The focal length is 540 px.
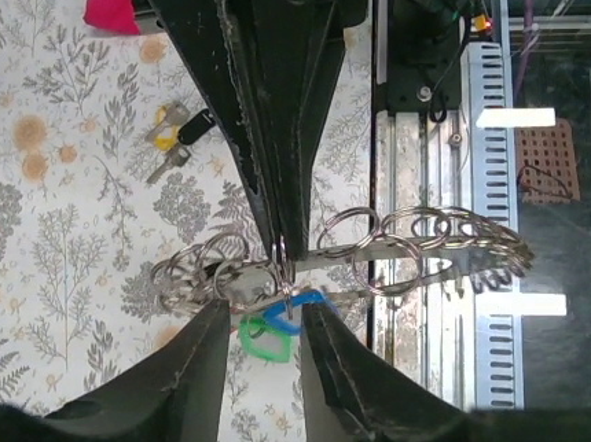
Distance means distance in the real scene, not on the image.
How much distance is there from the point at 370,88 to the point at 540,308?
263mm

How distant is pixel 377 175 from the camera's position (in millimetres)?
523

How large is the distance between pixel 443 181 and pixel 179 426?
0.47m

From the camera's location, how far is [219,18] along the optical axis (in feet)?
0.42

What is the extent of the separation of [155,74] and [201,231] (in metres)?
0.18

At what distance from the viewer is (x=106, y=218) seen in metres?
0.54

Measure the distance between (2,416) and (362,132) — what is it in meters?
0.52

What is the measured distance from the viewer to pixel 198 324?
0.387ft

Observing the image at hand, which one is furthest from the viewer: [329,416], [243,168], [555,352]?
[555,352]

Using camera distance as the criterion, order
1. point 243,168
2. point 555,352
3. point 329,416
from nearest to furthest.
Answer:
point 329,416, point 243,168, point 555,352

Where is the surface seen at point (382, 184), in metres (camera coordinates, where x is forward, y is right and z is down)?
(0.519, 0.083, -0.035)

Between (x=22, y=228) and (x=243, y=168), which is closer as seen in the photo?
(x=243, y=168)

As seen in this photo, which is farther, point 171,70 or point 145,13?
point 171,70

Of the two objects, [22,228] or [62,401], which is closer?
[62,401]

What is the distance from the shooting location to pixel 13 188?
0.56 m

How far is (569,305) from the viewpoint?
0.47 meters

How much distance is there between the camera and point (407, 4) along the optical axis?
507 millimetres

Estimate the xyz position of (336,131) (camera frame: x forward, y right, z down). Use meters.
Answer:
(0.538, 0.040, -0.089)

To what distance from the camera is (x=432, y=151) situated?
1.716 feet

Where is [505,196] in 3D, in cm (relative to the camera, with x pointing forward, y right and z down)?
(50.4, 19.4, -2.2)

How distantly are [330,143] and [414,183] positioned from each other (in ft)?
0.30

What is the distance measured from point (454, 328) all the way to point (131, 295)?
12.04 inches

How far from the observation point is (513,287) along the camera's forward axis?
19.01 inches
